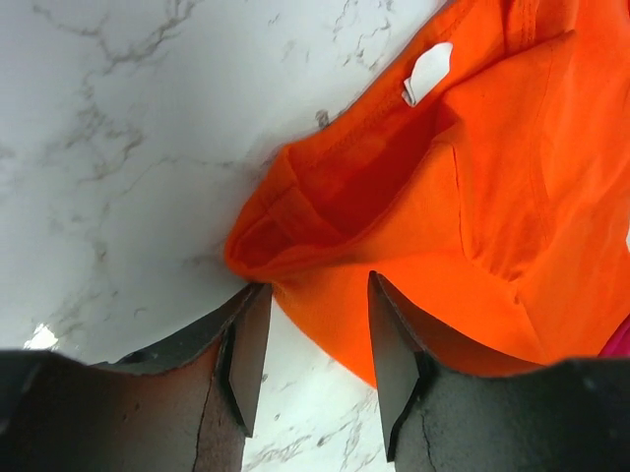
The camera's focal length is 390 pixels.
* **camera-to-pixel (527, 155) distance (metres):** 0.237
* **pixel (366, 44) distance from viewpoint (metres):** 0.149
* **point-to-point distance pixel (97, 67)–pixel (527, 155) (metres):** 0.231
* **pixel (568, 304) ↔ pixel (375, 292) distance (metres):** 0.347
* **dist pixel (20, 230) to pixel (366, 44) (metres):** 0.130
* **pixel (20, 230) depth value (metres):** 0.099
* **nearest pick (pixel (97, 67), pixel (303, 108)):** pixel (97, 67)
